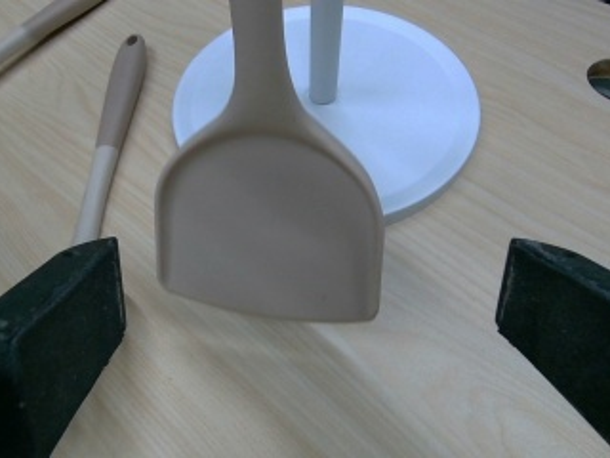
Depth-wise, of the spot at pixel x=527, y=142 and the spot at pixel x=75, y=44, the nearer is the spot at pixel x=527, y=142.
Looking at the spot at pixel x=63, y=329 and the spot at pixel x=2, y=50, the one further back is the spot at pixel x=2, y=50.
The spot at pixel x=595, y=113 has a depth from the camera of 296 millimetres.
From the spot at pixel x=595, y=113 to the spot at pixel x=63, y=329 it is 344 millimetres.
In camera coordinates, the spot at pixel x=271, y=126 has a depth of 136 millimetres.
